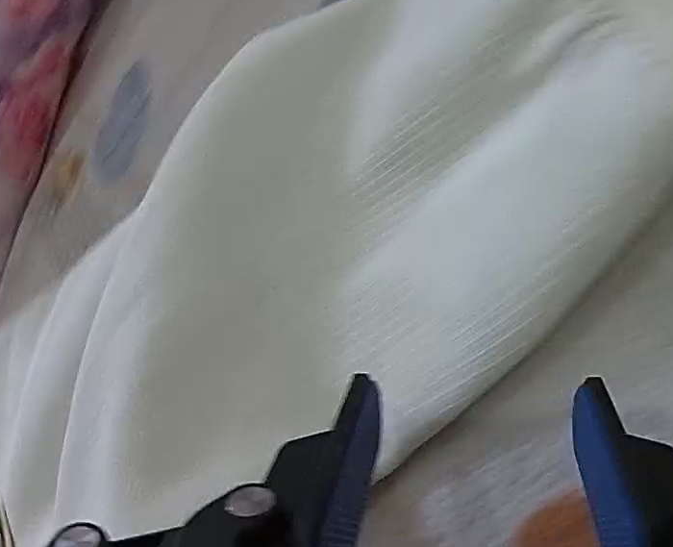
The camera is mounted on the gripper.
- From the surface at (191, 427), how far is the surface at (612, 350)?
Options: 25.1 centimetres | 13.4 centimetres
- 13.4 centimetres
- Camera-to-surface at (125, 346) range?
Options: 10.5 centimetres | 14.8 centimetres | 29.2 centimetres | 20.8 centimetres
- 20.8 centimetres
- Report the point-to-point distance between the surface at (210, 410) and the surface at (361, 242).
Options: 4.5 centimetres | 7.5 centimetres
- 7.5 centimetres
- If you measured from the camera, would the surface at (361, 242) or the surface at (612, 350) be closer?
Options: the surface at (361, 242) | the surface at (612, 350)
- the surface at (612, 350)
